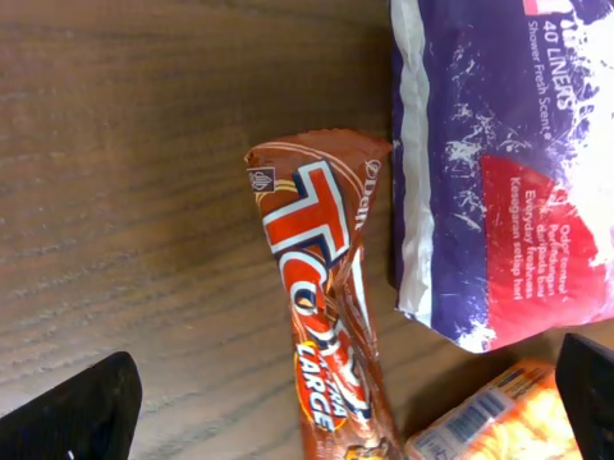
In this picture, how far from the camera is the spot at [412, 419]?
0.180 m.
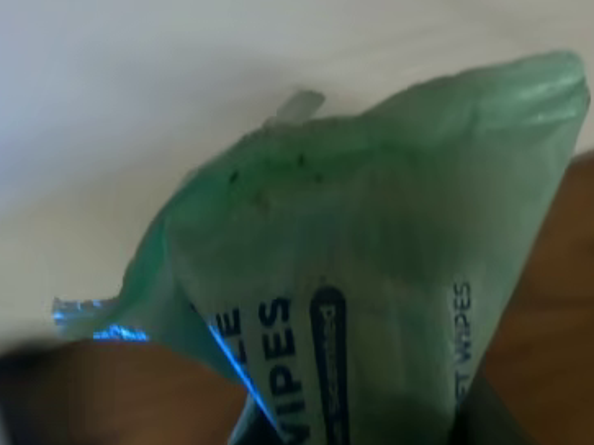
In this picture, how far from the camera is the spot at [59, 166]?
0.243 m.
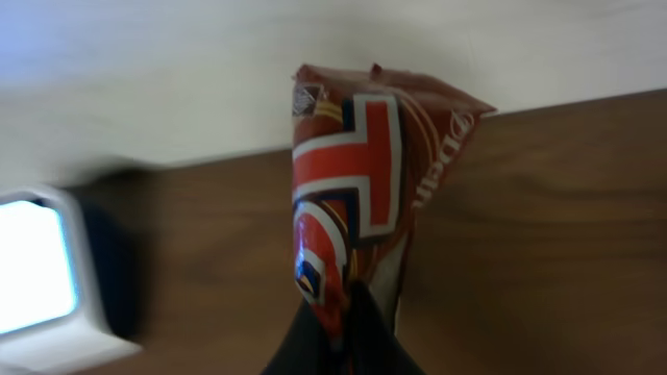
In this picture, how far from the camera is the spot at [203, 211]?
0.307 m.
